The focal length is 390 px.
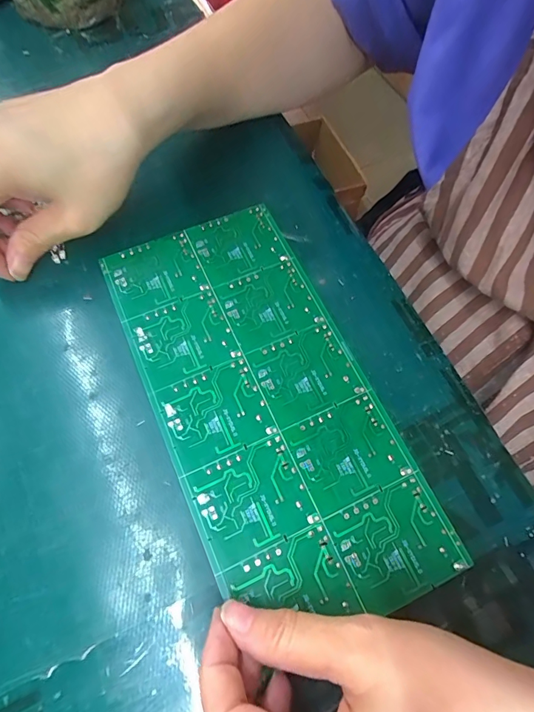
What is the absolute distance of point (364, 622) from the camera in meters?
0.139

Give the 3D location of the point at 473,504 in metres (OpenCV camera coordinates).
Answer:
(0.103, 0.074, 0.196)

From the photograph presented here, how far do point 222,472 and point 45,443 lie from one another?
0.303 feet

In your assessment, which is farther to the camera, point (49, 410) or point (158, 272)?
point (158, 272)

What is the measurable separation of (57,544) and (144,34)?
1.274ft

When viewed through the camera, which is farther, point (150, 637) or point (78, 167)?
point (78, 167)

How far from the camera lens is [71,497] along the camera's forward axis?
0.190m

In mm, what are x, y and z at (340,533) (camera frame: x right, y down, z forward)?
(34, 82, 181)

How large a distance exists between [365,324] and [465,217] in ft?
0.262

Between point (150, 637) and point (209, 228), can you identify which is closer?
point (150, 637)

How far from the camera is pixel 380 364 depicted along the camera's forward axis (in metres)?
0.224

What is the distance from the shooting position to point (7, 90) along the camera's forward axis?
31.0 cm

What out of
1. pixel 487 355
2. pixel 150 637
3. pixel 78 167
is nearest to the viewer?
pixel 150 637

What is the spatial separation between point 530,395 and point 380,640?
0.179 m

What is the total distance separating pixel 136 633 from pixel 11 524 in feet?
0.253

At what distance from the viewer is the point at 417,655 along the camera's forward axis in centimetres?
12.5

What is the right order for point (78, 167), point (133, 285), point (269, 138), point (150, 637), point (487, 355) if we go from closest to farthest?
point (150, 637) < point (78, 167) < point (133, 285) < point (487, 355) < point (269, 138)

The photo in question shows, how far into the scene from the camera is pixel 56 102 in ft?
0.667

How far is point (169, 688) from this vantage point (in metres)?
0.163

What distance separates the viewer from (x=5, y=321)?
0.226 m

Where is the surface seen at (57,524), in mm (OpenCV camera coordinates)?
(-99, 79, 185)

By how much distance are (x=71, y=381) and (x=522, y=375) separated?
264mm

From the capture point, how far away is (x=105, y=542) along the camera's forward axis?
184mm
